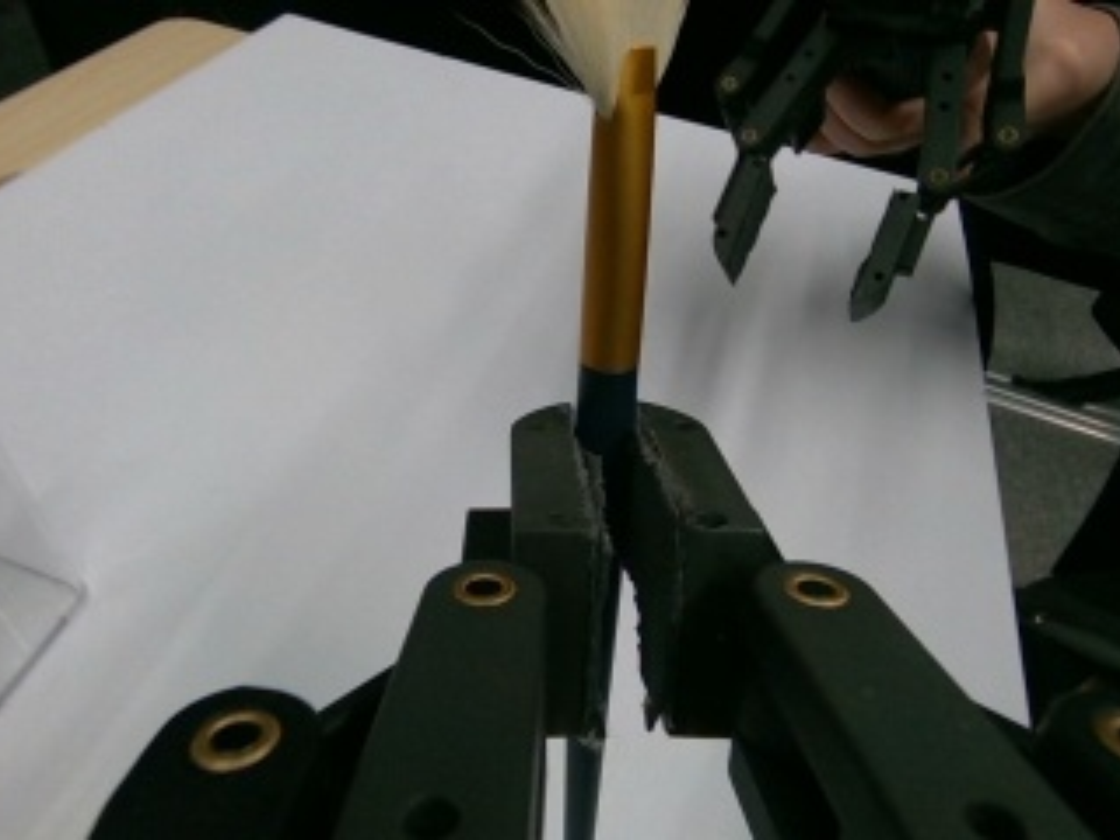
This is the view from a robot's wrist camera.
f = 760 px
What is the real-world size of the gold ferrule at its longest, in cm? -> 3.6 cm.
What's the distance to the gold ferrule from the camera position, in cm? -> 8.7 cm.
